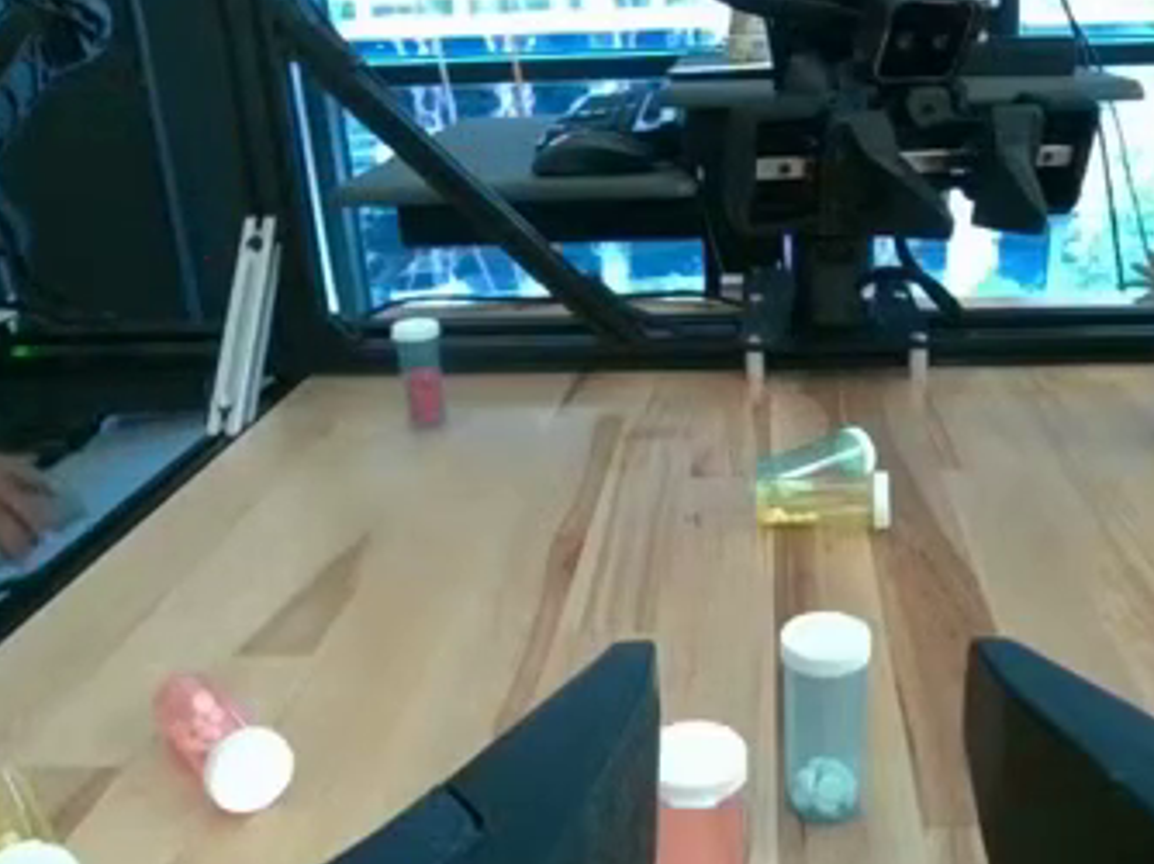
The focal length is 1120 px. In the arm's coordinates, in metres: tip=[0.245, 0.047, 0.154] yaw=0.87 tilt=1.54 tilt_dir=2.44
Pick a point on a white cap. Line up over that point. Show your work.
White cap: pixel (253, 755)
Where the gripper would land: below the image
Error right in the image: about -0.164 m
Error up in the image: about 0.204 m
Image right, in the arm's axes = (cos(yaw), sin(yaw)) = (cos(0.87), sin(0.87)) = (0.645, 0.764)
Image up, in the arm's axes = (-sin(yaw), cos(yaw)) = (-0.764, 0.645)
Move = error right * image right + error up * image up = -0.164 * (0.645, 0.764) + 0.204 * (-0.764, 0.645) = (-0.262, 0.006) m
New position = tip + move = (0.245, 0.047) + (-0.262, 0.006) = (-0.017, 0.053) m
Distance to move = sqrt((-0.262)^2 + 0.006^2) = 0.262 m
Lined up to begin with (within 0.02 m)? 0.262 >= 0.02, so no
